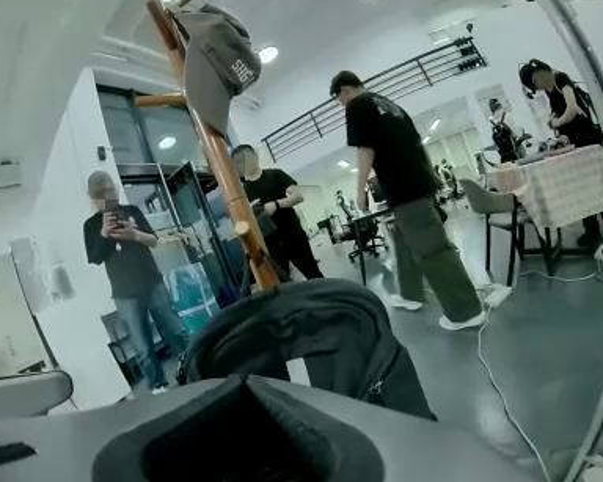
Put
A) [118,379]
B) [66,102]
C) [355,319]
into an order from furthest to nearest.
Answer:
1. [118,379]
2. [66,102]
3. [355,319]

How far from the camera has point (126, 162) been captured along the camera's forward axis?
2876mm

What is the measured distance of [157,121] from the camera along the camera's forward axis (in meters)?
3.661

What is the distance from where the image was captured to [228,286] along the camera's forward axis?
330.3cm

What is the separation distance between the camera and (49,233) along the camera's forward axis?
1.504 m

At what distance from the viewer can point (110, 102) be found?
9.283 ft

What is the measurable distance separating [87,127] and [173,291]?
8.406 feet

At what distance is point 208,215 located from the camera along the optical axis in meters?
3.360

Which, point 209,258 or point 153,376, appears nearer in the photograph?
point 153,376

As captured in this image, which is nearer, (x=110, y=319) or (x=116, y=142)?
(x=110, y=319)

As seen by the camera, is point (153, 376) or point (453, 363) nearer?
point (453, 363)

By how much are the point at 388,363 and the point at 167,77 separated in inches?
210.09

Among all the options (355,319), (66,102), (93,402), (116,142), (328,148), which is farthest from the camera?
(328,148)

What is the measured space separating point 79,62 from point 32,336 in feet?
6.676

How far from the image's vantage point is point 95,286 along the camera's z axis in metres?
1.768

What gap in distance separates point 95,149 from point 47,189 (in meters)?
0.887

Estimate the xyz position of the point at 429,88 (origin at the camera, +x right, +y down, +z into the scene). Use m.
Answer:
(2.858, -3.228, 4.586)

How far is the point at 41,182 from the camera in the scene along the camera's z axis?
1.503 m

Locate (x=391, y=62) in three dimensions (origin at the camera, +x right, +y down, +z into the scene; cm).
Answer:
(214.0, -389.4, 463.9)

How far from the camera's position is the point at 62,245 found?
5.226 ft

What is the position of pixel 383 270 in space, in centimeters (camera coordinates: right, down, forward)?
(101.4, 35.2, 291.9)

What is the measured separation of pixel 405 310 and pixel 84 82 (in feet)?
15.737

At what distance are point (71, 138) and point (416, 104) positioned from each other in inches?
244.87
